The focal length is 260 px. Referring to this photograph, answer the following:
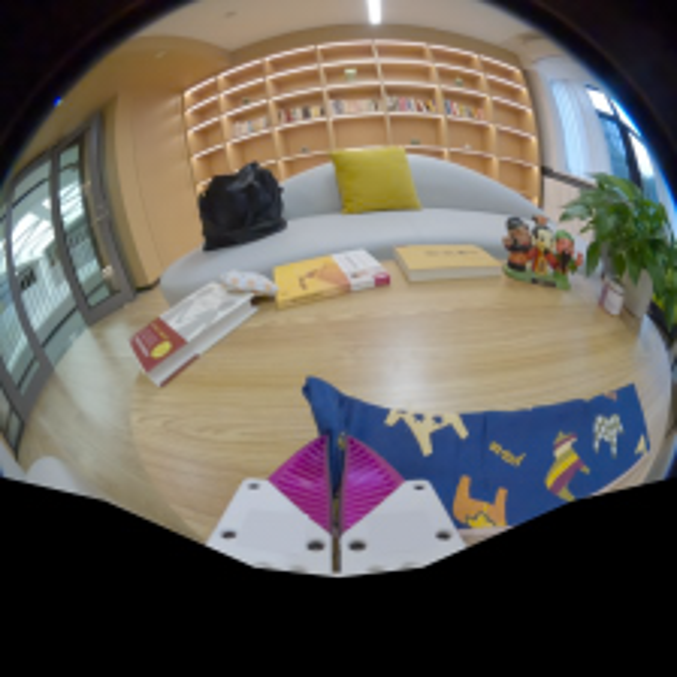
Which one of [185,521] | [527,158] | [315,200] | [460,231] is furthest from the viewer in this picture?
[527,158]

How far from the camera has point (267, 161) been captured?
7.466ft

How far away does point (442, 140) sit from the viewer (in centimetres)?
195.8

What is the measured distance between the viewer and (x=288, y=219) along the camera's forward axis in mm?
1275

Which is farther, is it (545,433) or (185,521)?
(545,433)

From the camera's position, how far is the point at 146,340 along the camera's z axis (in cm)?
35.2

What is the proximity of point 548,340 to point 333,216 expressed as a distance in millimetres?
1131

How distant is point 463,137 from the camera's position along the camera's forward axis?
195.5cm

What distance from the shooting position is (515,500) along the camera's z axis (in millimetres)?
145

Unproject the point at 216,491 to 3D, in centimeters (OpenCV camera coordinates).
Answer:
(-11.4, 14.3, 19.5)

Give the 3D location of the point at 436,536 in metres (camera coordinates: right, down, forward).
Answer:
(0.033, 0.066, 0.064)

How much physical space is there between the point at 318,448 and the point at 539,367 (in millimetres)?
300

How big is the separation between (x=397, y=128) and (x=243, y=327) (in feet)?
9.074

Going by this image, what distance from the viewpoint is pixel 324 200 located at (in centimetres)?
124.1

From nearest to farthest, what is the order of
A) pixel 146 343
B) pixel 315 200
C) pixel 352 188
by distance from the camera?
pixel 146 343, pixel 352 188, pixel 315 200

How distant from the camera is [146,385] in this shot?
0.319 m

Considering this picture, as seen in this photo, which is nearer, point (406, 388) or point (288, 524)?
point (288, 524)

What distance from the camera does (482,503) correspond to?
15.4cm

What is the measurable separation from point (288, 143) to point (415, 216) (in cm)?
209.1

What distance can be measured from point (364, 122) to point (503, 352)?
2801 millimetres

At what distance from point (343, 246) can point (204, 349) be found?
60.4 cm

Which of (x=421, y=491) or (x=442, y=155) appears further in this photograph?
(x=442, y=155)

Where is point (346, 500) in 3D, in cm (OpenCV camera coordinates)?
(0.3, 6.3, 8.8)
